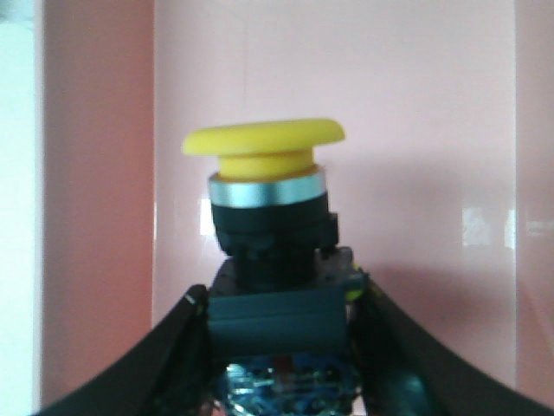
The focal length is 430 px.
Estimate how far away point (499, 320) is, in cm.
24.9
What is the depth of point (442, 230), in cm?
25.3
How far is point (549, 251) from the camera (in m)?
0.214
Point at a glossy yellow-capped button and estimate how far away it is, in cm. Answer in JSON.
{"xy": [272, 149], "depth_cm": 8.8}
